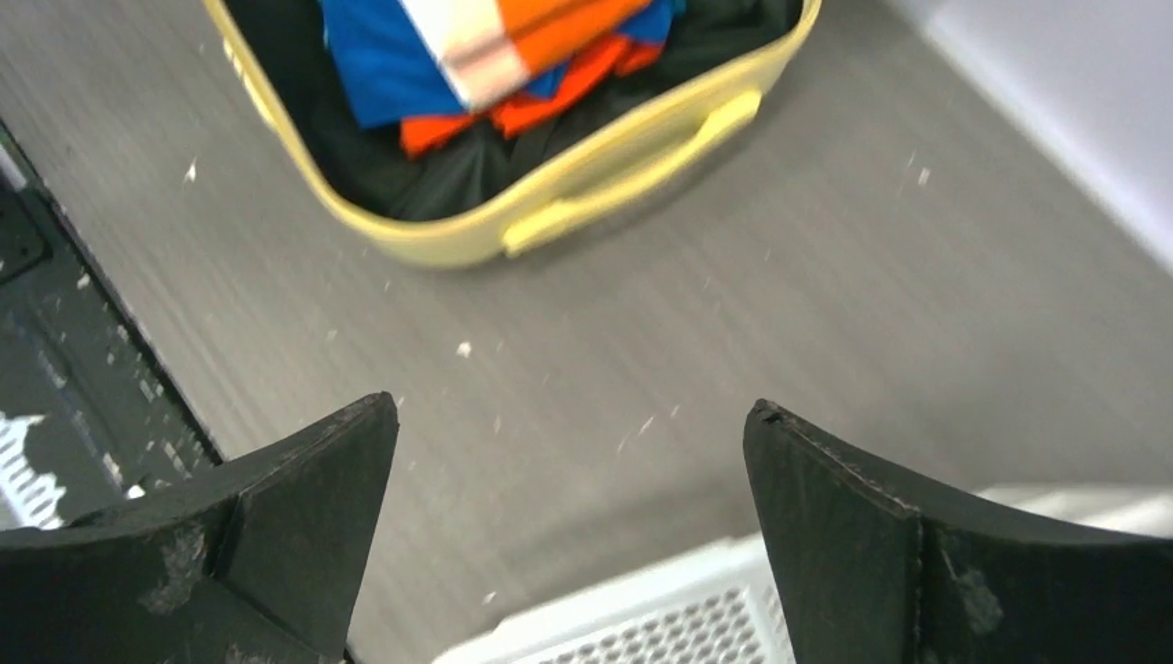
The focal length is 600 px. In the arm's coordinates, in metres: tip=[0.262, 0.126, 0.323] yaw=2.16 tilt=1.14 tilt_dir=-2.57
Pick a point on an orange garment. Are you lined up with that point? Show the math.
Orange garment: pixel (617, 54)
Going straight down, the gripper lands at: (554, 471)
Offset right in the picture ≈ 0.045 m
Offset up in the picture ≈ 0.313 m
Picture right, in the arm's axes = (cos(yaw), sin(yaw)) = (cos(2.16), sin(2.16)) = (-0.556, 0.831)
Picture up, in the arm's axes = (-sin(yaw), cos(yaw)) = (-0.831, -0.556)
Move = offset right × picture right + offset up × picture up = 0.045 × (-0.556, 0.831) + 0.313 × (-0.831, -0.556) = (-0.285, -0.137) m
Target = tip + move = (0.262, 0.126) + (-0.285, -0.137) = (-0.023, -0.011) m
Length of the move = √((-0.285)² + (-0.137)²) = 0.316 m
Lined up (within 0.02 m)? 0.316 ≥ 0.02, so no
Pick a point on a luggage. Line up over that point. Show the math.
Luggage: pixel (605, 152)
Going straight down, the gripper lands at: (554, 471)
Offset right in the picture ≈ 0.030 m
Offset up in the picture ≈ 0.195 m
Picture right, in the arm's axes = (cos(yaw), sin(yaw)) = (cos(2.16), sin(2.16)) = (-0.556, 0.831)
Picture up, in the arm's axes = (-sin(yaw), cos(yaw)) = (-0.831, -0.556)
Move = offset right × picture right + offset up × picture up = 0.030 × (-0.556, 0.831) + 0.195 × (-0.831, -0.556) = (-0.179, -0.083) m
Target = tip + move = (0.262, 0.126) + (-0.179, -0.083) = (0.083, 0.043) m
Length of the move = √((-0.179)² + (-0.083)²) = 0.197 m
Lined up before moving (within 0.02 m)? 0.197 ≥ 0.02, so no
